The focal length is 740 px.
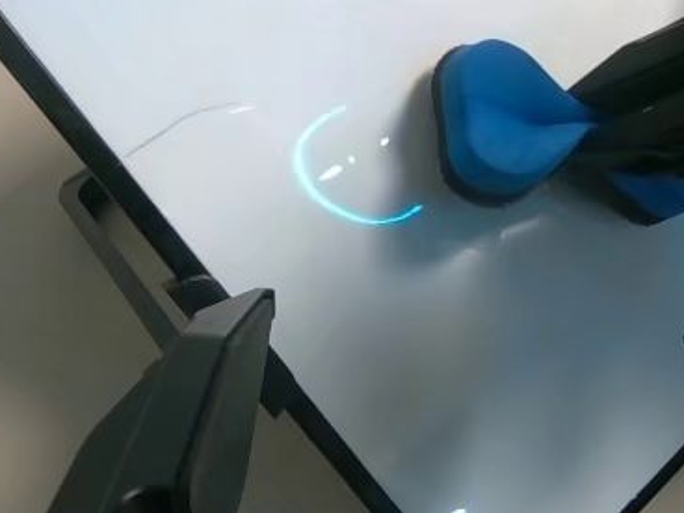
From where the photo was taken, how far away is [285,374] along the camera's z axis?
16.1 centimetres

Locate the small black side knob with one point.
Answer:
[190,292]

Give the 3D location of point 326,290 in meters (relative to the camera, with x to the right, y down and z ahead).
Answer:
(-0.003, 0.008, 0.166)

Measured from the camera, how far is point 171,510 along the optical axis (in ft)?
0.260

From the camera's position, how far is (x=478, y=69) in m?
0.163

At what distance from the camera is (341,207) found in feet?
0.553

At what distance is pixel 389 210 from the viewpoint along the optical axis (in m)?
0.173

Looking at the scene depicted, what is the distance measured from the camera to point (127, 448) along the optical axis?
8.3cm

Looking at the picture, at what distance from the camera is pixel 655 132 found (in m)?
0.158

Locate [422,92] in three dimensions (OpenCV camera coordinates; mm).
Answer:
(20, -39, 178)

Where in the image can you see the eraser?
(502, 123)

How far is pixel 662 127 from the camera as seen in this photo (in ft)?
0.515
